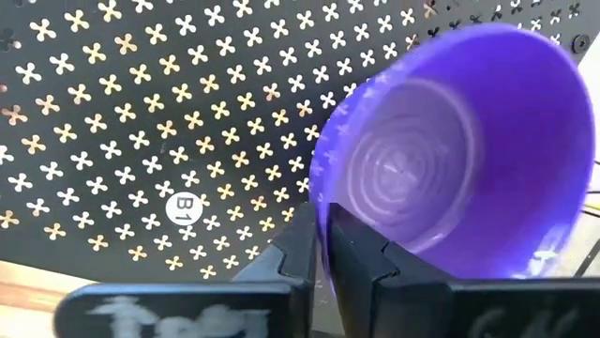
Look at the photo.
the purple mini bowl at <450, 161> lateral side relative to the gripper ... Right.
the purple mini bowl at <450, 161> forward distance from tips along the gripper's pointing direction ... 0.05 m.
